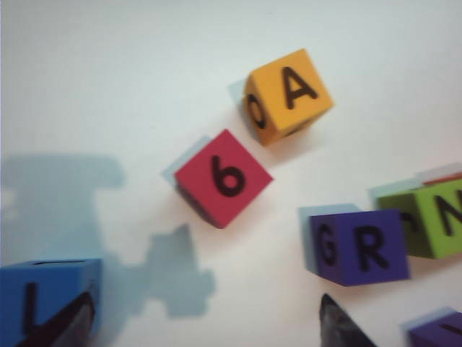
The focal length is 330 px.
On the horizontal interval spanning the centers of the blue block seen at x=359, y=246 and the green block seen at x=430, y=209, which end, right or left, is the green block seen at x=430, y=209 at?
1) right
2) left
1)
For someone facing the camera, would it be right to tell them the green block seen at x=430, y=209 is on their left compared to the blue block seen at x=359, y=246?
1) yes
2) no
1)
